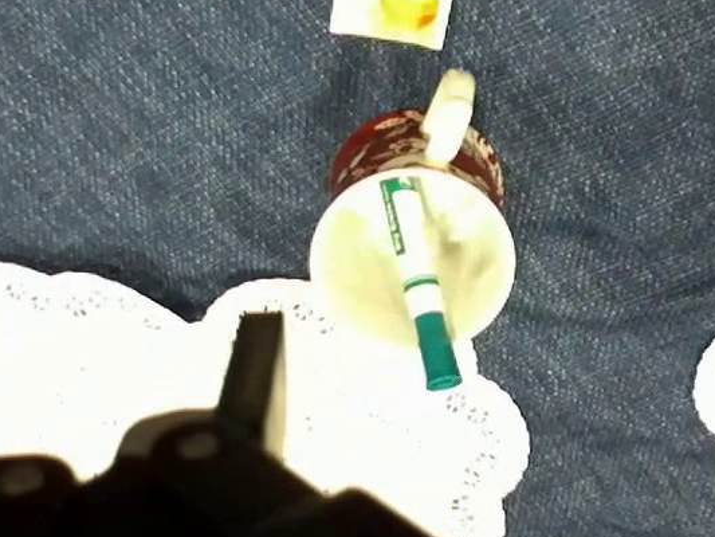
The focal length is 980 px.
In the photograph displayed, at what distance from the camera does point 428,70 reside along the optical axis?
496 mm

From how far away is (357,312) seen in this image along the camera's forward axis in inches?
18.53

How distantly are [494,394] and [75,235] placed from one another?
255 mm

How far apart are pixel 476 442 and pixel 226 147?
0.230m

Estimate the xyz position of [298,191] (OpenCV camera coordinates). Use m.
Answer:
(-0.032, -0.042, 0.529)

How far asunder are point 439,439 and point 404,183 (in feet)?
0.640

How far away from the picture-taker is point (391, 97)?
504 mm

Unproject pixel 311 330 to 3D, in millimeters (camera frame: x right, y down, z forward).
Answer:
(-26, 35, 563)

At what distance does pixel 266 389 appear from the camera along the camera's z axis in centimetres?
13.0

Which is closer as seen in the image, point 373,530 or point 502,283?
point 373,530

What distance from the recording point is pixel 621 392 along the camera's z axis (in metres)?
0.576

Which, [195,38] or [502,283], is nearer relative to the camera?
[502,283]

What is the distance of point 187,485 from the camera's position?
0.109 m

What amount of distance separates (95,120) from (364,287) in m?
0.169

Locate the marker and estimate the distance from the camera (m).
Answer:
(423, 277), 0.468 m

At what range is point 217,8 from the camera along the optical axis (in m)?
0.487

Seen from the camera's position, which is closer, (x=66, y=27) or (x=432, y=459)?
(x=66, y=27)

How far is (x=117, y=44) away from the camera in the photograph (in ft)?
1.636

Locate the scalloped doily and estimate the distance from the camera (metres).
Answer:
[423, 427], 0.589 metres
